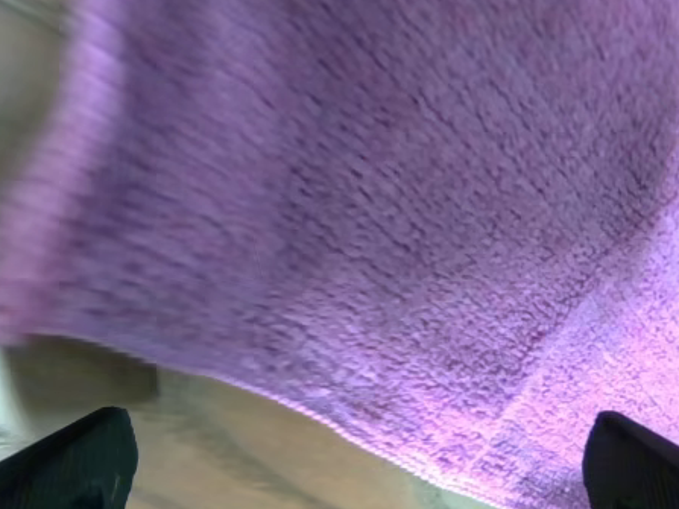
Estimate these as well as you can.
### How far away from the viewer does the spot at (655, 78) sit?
12.0 centimetres, roughly.

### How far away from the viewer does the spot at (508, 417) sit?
14.5 centimetres, roughly.

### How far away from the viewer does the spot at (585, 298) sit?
14.0 centimetres, roughly.

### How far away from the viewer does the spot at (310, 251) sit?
10.5 centimetres, roughly.

